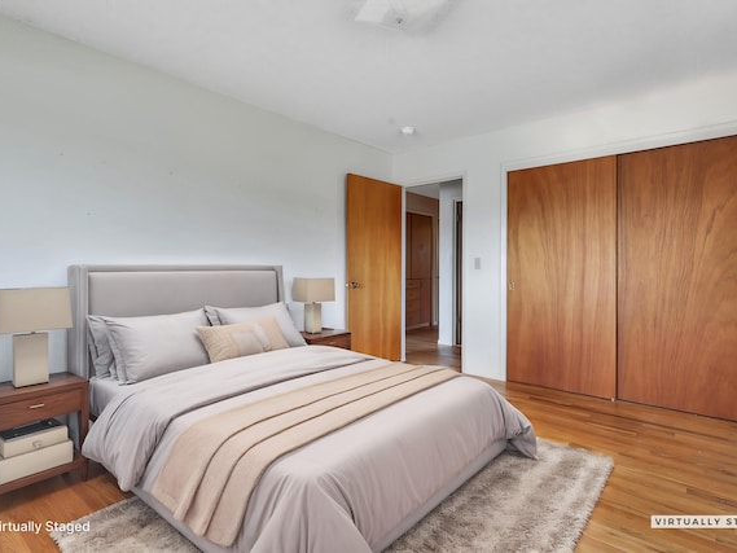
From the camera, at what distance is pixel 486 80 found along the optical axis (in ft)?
10.3

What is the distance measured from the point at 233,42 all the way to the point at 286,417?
230 centimetres

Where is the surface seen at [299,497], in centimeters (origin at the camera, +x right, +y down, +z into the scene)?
(-22, 71, 136)

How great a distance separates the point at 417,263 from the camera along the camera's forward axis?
26.0 ft

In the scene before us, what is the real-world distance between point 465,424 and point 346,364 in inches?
36.2

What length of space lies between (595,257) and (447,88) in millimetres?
1970

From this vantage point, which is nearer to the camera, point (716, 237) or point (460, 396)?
point (460, 396)

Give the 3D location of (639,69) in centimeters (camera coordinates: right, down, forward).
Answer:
(191, -146, 289)

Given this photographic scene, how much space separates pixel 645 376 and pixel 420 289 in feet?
15.5

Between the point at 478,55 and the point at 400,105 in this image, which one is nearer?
the point at 478,55

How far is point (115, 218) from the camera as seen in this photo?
2933mm

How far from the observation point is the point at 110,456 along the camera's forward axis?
208cm

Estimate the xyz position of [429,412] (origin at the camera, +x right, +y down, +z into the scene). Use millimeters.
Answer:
(289, 640, 1975)

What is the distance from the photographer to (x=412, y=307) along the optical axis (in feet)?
25.7

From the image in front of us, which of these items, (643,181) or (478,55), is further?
(643,181)

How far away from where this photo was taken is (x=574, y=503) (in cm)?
203

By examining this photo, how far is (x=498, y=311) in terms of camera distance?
433 cm

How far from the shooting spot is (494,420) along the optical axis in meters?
2.33

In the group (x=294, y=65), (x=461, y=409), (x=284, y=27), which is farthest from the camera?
(x=294, y=65)

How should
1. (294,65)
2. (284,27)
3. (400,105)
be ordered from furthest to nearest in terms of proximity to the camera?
(400,105) > (294,65) > (284,27)

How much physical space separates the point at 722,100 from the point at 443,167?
96.4 inches

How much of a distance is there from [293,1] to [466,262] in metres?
3.01

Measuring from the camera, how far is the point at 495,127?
4.17 m
